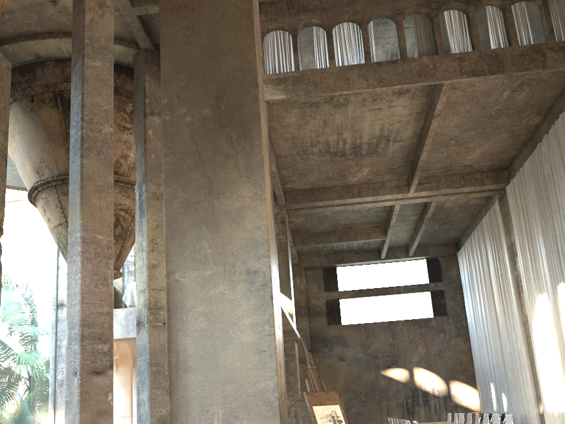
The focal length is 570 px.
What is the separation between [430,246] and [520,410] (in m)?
10.8

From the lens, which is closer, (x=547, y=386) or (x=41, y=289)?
(x=547, y=386)

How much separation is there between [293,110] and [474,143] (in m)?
6.46

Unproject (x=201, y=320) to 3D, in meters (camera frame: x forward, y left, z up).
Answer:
(5.61, 0.81, -1.08)

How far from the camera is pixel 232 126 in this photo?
630 cm

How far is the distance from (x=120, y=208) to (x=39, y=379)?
4482 cm

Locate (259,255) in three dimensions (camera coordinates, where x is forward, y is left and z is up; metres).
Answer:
(5.78, 0.23, -0.44)

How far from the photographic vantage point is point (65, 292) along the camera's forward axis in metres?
13.1

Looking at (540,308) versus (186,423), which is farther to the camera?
(540,308)

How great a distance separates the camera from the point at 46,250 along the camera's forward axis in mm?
28763

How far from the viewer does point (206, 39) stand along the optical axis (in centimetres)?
669

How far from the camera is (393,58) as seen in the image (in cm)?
2143

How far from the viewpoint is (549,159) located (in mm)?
16587

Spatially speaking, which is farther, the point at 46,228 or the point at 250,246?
the point at 46,228

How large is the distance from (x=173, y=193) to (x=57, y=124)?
3177 mm

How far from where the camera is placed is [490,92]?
15728 millimetres

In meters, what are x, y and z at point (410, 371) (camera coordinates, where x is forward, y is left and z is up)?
(27.63, -6.41, -7.93)

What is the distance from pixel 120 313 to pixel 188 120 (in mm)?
8096

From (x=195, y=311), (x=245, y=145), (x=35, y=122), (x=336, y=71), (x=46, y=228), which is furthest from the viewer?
(x=46, y=228)

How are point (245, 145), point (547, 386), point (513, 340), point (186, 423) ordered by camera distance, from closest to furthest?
1. point (186, 423)
2. point (245, 145)
3. point (547, 386)
4. point (513, 340)

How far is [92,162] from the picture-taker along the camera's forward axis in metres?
5.53

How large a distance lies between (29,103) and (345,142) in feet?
36.2

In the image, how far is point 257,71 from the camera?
6.50m
